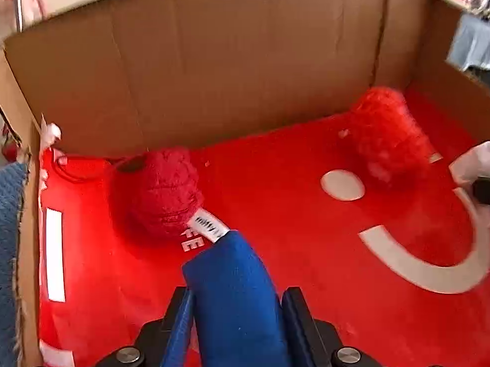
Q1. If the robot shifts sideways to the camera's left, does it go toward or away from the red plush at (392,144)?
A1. away from

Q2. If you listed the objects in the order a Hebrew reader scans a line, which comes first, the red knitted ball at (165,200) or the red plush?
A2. the red plush

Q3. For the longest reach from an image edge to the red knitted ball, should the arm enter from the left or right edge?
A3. right

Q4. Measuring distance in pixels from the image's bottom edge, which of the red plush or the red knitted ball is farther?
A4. the red plush

